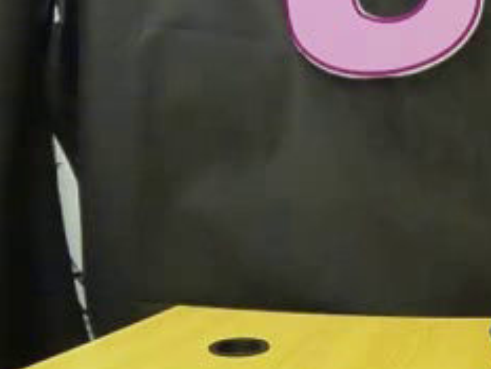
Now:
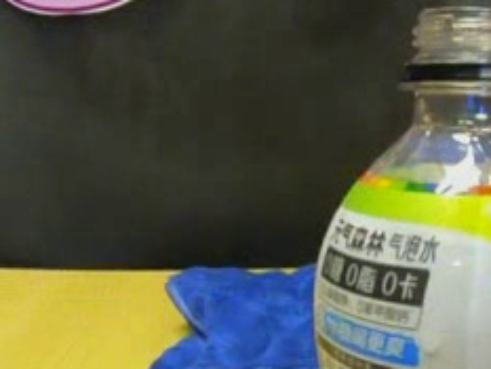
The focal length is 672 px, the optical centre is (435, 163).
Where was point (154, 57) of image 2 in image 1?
[464, 116]
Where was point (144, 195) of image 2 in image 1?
[463, 245]
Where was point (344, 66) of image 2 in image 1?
out of view
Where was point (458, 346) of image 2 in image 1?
out of view
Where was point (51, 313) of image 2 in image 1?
[374, 354]
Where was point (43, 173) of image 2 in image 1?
[362, 225]
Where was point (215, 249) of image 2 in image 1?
out of view
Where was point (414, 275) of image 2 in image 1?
out of view
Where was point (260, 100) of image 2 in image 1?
out of view
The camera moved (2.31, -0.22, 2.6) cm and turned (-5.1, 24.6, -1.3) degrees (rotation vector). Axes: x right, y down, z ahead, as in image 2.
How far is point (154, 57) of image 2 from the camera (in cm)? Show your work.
In image 1: (464, 116)
Lens distortion: too large to triangulate
Estimated depth ≈ 63.8 cm
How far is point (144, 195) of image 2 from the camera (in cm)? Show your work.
In image 1: (463, 245)
Lens distortion: too large to triangulate
Estimated depth ≈ 65.1 cm
